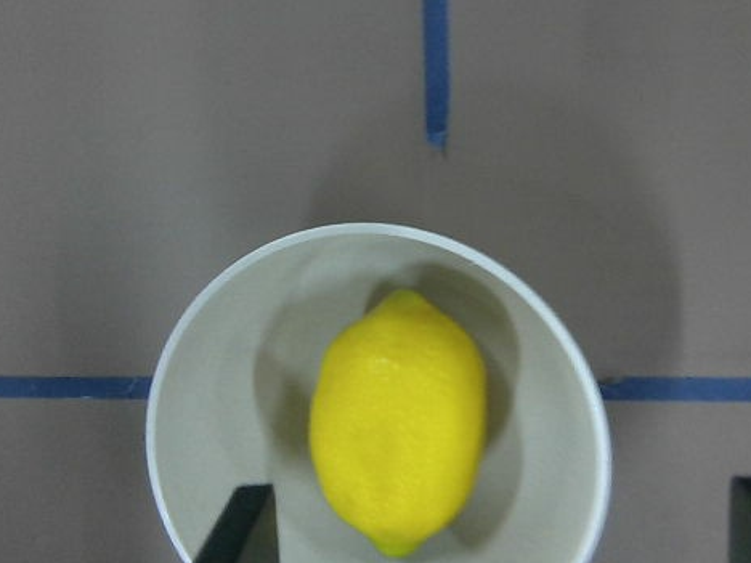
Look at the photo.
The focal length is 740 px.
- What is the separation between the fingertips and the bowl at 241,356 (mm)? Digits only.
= 147
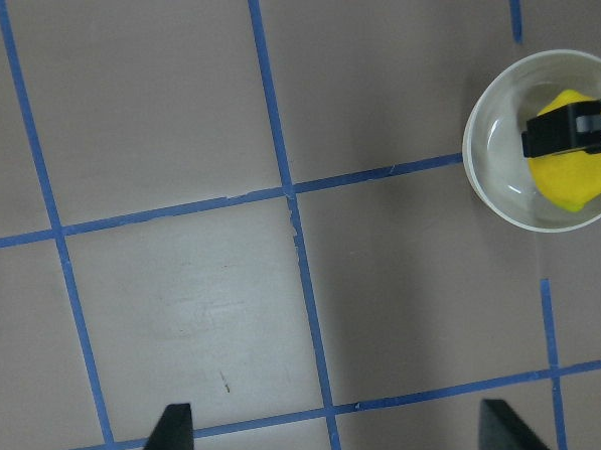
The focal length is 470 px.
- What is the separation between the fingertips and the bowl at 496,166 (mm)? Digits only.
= 373
